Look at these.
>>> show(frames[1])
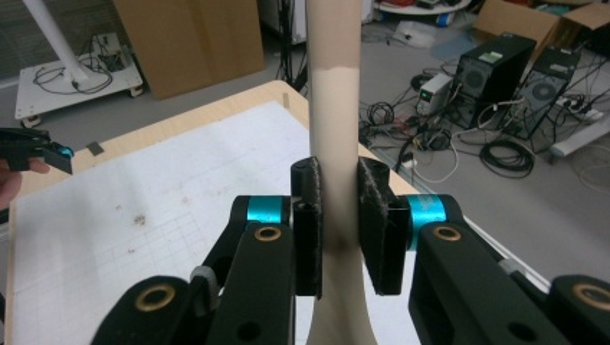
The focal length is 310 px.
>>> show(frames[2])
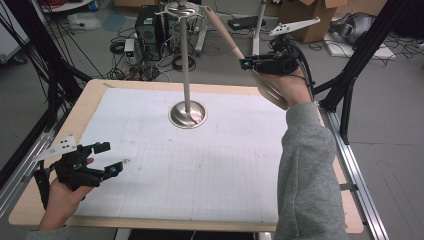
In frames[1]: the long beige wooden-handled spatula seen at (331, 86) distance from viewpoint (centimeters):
9
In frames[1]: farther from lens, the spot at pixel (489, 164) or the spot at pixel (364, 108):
spot at pixel (364, 108)
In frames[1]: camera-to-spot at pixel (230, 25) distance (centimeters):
186
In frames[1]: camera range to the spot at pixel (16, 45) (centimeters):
216
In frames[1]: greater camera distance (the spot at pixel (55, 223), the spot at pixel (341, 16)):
spot at pixel (55, 223)
